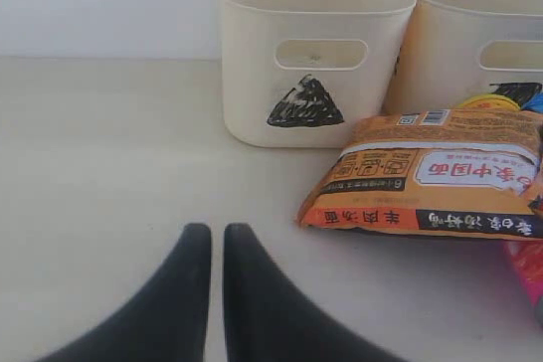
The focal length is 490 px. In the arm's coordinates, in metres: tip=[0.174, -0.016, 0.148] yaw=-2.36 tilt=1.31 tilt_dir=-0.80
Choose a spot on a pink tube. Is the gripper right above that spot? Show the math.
Pink tube: at (524, 254)
Where the gripper would land: below the image
Offset right in the image: about 0.205 m
Offset up in the image: about 0.150 m
Image right, in the arm's axes = (cos(yaw), sin(yaw)) = (cos(-2.36), sin(-2.36)) = (-0.710, -0.704)
Image up, in the arm's axes = (-sin(yaw), cos(yaw)) = (0.704, -0.710)
Move = offset right * image right + offset up * image up = 0.205 * (-0.710, -0.704) + 0.150 * (0.704, -0.710) = (-0.040, -0.251) m
New position = tip + move = (0.174, -0.016) + (-0.040, -0.251) = (0.134, -0.267) m
Distance to move = sqrt((-0.040)^2 + (-0.251)^2) = 0.254 m
Lined up (within 0.02 m)? 0.254 >= 0.02, so no
